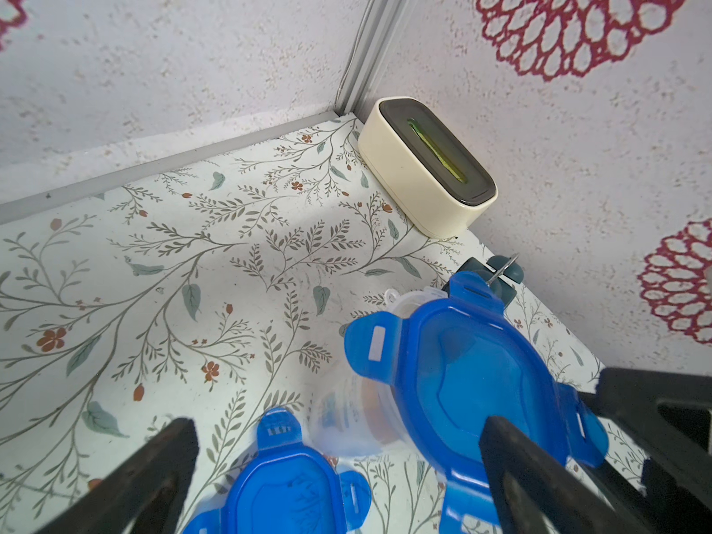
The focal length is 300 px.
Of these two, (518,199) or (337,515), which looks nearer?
(337,515)

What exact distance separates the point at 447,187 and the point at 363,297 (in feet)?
0.55

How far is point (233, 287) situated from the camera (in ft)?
0.89

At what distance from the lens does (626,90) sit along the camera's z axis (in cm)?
32.9

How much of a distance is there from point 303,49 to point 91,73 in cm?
24.5

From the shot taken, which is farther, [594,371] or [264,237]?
[594,371]

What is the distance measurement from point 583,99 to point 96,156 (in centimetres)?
53.0

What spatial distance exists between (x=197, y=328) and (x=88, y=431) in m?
0.09

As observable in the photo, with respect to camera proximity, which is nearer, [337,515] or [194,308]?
[337,515]

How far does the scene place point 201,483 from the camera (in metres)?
0.20

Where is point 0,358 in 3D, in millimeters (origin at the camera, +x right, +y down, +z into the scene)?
(-232, 56, 187)

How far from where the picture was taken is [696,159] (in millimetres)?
321

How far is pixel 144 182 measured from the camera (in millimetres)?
287

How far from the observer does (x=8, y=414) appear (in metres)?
0.18

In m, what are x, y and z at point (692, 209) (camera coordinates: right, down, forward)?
(0.370, -0.059, 0.340)

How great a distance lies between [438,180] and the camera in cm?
37.9

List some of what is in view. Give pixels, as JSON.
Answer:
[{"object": "teal alarm clock", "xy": [501, 273]}]

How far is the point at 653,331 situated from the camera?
0.42 m
